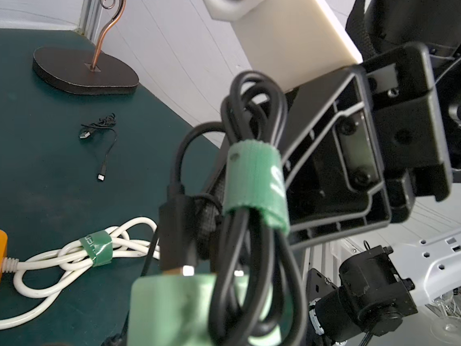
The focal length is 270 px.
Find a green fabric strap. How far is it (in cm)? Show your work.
Position in the image: (255, 178)
Endpoints: (225, 183), (284, 188)
Span in pixels = √((284 - 225)² + (188 - 183)²) = 59 px
Physical span ≈ 1.6 cm
Depth = focal length · physical span / span in pixels = 270 · 1.6 / 59 = 7.3 cm
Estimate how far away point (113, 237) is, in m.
0.319
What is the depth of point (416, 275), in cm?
33.3
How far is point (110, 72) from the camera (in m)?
0.577
